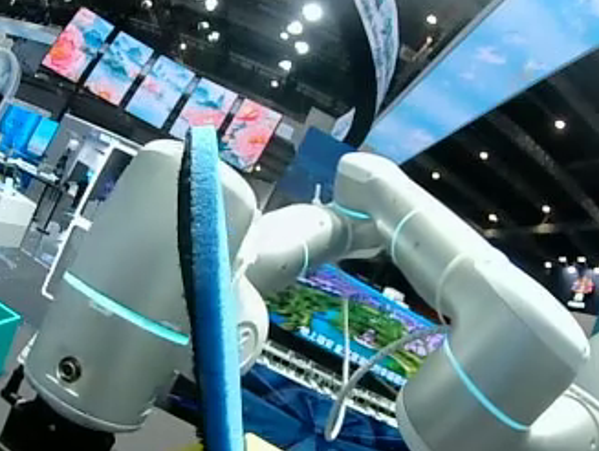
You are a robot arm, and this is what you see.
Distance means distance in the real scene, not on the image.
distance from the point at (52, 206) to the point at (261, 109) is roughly 3.86 meters
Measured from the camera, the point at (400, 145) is 6.15 meters away.
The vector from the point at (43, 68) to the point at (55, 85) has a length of 0.43 meters.
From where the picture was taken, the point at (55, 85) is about 5.70 meters away.
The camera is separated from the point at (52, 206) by 5.10 meters.
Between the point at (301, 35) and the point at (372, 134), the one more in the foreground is the point at (301, 35).
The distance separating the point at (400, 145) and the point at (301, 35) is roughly 2.32 meters.
